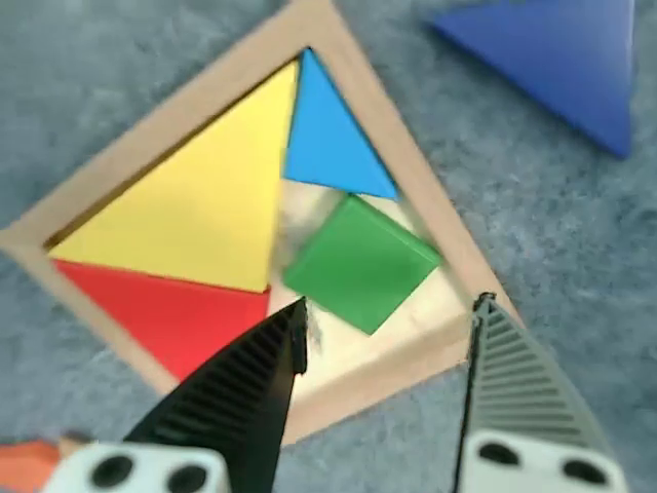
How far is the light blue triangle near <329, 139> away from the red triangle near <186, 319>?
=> Around 0.075 m
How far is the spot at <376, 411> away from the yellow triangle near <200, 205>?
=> Around 0.105 m
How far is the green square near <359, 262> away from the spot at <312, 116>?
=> Around 0.045 m
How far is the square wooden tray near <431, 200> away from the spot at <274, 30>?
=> Around 0.062 m
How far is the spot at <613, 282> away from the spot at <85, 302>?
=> Around 0.172 m
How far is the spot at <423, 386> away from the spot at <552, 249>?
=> Around 0.068 m
